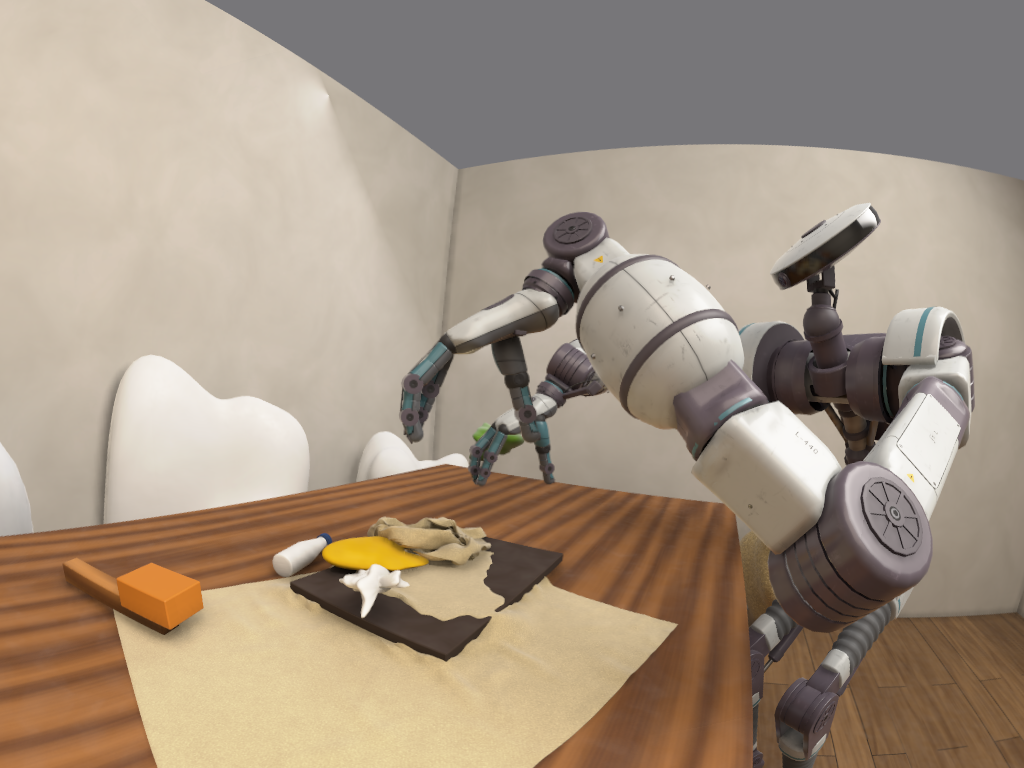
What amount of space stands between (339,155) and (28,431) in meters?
1.649

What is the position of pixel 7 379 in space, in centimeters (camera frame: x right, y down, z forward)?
(-136.3, -1.2, 69.7)

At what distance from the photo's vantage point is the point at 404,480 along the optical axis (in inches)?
48.69

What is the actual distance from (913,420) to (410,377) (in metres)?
0.548

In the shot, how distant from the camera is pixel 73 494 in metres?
0.890

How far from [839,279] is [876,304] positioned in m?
0.224

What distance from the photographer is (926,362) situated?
45.8 cm

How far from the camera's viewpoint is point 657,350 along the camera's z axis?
1.221 feet

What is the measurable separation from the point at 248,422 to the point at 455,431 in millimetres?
1435

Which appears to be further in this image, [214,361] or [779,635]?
[214,361]

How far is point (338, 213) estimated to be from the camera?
184.2cm

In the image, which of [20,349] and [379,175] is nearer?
[20,349]

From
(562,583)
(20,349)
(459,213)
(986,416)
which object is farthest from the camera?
(459,213)

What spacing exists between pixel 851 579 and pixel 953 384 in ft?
1.324

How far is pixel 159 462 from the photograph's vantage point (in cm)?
101.8

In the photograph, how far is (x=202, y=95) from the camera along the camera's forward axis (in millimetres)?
1129

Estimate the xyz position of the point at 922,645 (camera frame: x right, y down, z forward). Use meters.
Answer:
(1.831, 1.166, 1.219)

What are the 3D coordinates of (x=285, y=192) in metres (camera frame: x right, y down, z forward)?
(-0.899, -0.760, 1.564)

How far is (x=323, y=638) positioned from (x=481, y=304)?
7.411 feet

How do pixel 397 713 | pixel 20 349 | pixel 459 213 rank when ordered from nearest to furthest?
pixel 397 713, pixel 20 349, pixel 459 213

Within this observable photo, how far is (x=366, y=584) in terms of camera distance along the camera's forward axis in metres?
0.422

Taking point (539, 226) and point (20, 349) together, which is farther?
point (539, 226)

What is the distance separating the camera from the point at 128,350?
3.504 feet
